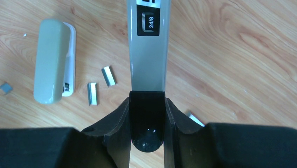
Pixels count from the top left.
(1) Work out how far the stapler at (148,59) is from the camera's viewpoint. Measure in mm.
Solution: about 102 mm
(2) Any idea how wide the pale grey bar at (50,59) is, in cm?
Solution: about 4.8 cm
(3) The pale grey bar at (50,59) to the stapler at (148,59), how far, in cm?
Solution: about 13.8 cm
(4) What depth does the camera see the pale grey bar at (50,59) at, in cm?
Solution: about 17.7 cm
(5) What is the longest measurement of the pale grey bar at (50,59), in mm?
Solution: about 101 mm
